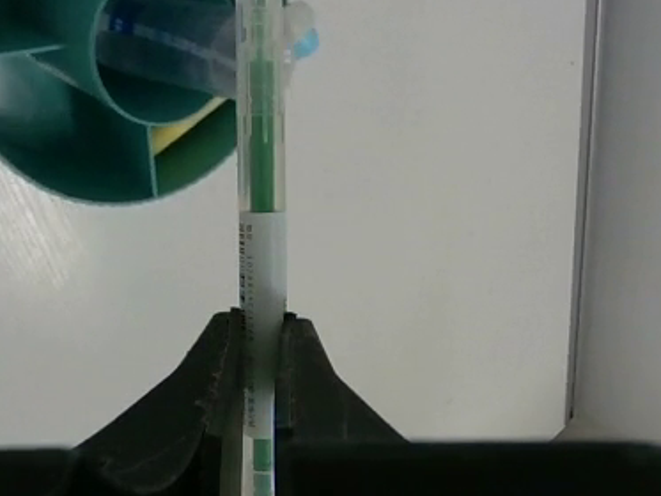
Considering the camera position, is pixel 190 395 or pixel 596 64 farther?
pixel 596 64

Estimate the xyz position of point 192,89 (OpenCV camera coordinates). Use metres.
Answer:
(-0.056, -0.064, 0.278)

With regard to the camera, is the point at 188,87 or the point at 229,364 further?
the point at 188,87

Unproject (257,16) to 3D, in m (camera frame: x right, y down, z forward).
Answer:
(-0.013, -0.043, 0.127)

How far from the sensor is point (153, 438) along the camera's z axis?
0.08 meters

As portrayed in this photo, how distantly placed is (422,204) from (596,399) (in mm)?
593

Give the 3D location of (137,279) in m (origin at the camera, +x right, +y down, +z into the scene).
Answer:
(-0.122, 0.020, 0.434)

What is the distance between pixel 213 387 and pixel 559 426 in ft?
3.41

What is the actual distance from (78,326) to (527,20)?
438 mm

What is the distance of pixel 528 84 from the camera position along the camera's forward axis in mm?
633

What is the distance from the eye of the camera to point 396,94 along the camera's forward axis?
52.1cm

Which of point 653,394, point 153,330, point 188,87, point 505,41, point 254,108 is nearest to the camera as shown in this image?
point 254,108

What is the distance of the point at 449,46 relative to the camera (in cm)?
54.0

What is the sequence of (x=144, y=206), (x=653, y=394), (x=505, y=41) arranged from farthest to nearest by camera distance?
(x=653, y=394) > (x=505, y=41) > (x=144, y=206)

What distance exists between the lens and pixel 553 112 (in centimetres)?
68.2

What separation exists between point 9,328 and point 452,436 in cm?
56.3

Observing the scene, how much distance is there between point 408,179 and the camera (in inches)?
22.50

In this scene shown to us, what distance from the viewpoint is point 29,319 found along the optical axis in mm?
395

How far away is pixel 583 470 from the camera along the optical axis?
0.03m

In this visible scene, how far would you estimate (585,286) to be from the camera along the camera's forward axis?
35.82 inches

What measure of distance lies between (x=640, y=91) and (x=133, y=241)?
0.53m

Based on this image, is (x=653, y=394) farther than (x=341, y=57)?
Yes

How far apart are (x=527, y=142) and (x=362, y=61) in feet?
0.82
